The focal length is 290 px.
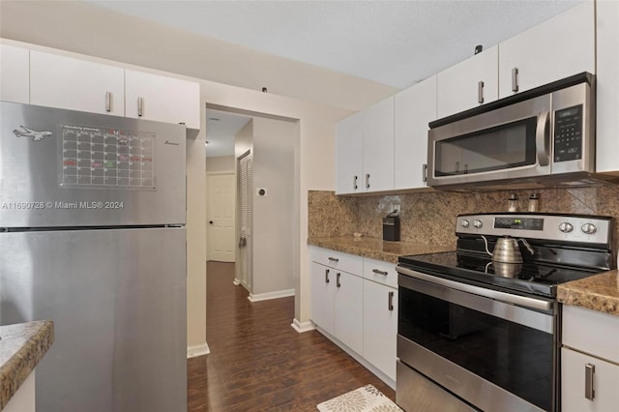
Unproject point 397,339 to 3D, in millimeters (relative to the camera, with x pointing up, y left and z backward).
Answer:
(-844, -552, -1823)

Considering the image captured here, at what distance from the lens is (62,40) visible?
84.9 inches

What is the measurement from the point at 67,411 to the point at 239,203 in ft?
12.2

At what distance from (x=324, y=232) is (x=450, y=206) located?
1276 millimetres

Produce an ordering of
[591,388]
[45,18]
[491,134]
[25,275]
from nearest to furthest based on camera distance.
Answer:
1. [591,388]
2. [25,275]
3. [491,134]
4. [45,18]

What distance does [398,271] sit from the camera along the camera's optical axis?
178 centimetres

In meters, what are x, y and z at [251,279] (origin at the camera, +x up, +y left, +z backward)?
(-1.01, 0.80, -4.01)

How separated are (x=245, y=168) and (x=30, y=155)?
3353 mm

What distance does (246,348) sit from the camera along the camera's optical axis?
101 inches

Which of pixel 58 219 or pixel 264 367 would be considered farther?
pixel 264 367

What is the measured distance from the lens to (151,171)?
147 centimetres

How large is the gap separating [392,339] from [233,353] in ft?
4.51

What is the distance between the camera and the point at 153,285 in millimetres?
1449

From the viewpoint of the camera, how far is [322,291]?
2.72 m

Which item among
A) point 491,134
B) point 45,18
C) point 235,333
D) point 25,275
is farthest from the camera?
point 235,333

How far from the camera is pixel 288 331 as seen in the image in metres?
2.91

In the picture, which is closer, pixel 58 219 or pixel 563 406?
pixel 563 406

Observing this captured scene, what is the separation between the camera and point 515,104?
1.48 metres

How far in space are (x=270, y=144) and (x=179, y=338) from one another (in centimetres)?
309

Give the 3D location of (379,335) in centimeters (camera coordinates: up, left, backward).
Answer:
(-90, -49, -201)

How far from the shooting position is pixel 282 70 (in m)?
3.12

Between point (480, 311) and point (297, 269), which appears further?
point (297, 269)

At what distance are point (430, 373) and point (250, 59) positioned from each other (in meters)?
3.03
